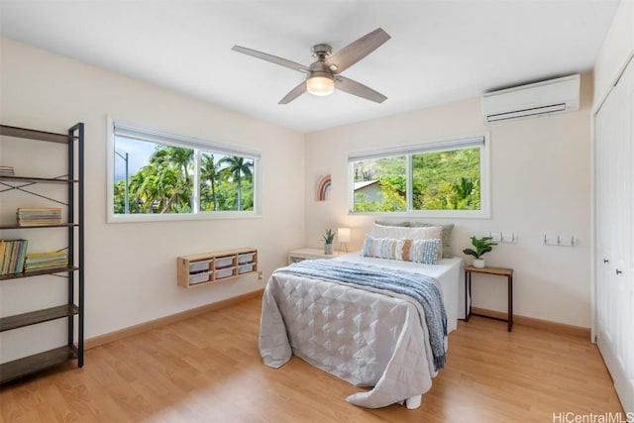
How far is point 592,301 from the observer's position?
2.69 metres

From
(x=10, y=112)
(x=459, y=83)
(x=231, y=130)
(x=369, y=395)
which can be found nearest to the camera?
(x=369, y=395)

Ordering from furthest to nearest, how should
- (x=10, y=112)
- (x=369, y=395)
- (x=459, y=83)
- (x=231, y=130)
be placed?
(x=231, y=130)
(x=459, y=83)
(x=10, y=112)
(x=369, y=395)

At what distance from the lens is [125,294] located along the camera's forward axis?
2820mm

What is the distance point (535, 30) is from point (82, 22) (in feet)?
10.1

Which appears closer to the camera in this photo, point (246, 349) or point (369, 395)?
point (369, 395)

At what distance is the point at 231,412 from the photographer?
179 centimetres

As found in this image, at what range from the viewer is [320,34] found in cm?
211

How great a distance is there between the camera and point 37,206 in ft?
7.57

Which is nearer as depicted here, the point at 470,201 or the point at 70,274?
the point at 70,274

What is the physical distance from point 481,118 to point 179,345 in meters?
3.80

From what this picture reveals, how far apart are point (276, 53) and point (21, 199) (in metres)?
2.23

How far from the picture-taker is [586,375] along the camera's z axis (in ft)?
7.02

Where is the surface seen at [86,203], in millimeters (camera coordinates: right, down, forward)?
(-1978, -68, 2576)

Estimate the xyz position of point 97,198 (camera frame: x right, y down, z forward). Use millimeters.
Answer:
(-1936, -114, 2646)

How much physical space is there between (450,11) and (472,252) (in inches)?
90.6

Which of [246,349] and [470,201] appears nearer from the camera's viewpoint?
[246,349]

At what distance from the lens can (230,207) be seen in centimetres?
388

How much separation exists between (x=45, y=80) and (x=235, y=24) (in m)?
1.64

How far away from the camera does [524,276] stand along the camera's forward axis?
10.1ft

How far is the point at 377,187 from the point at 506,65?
79.9 inches

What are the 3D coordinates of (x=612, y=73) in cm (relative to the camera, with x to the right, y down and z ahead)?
(193, -90, 196)

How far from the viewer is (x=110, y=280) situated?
2715 millimetres
